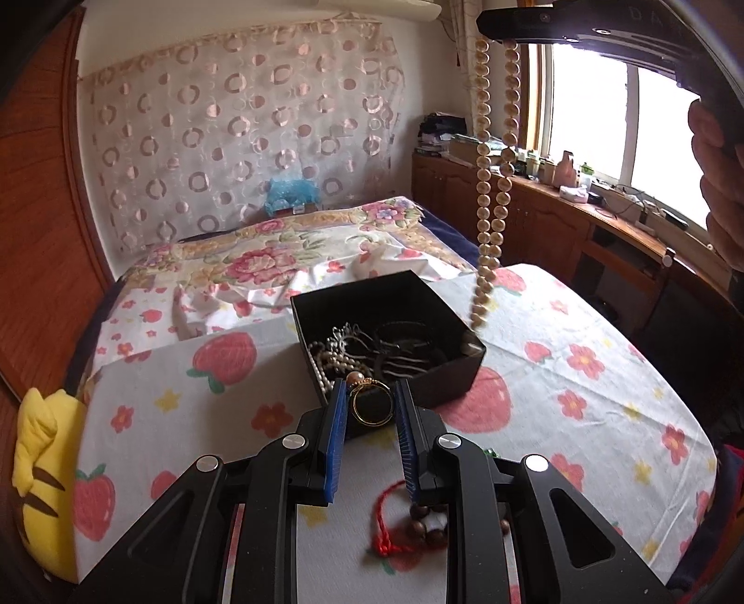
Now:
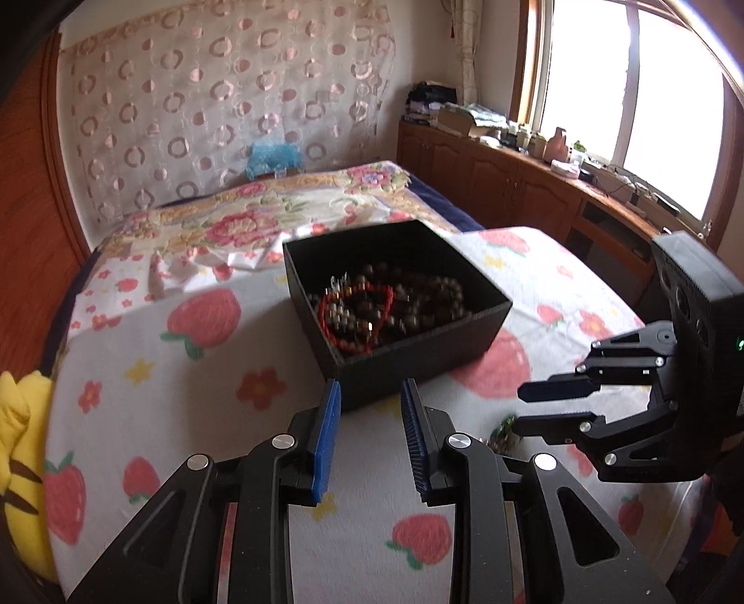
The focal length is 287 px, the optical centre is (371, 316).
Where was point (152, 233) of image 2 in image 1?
[175, 267]
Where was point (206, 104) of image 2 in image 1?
[224, 140]
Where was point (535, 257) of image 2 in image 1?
[530, 295]
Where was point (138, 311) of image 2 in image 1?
[166, 347]
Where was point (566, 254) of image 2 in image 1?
[563, 288]
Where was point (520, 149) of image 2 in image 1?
[529, 176]
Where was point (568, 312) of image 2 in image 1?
[558, 348]
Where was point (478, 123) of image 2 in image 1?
[488, 153]
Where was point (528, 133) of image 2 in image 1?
[537, 159]
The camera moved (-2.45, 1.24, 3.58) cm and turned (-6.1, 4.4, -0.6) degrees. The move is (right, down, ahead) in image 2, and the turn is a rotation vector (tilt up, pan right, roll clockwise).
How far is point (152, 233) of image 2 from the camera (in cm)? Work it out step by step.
In image 1: (175, 267)
Lens distortion: too large to triangulate
Estimated depth ≈ 84.0 cm
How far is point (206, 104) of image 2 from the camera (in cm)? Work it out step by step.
In image 1: (224, 140)
Lens distortion: too large to triangulate
Estimated depth ≈ 118.0 cm
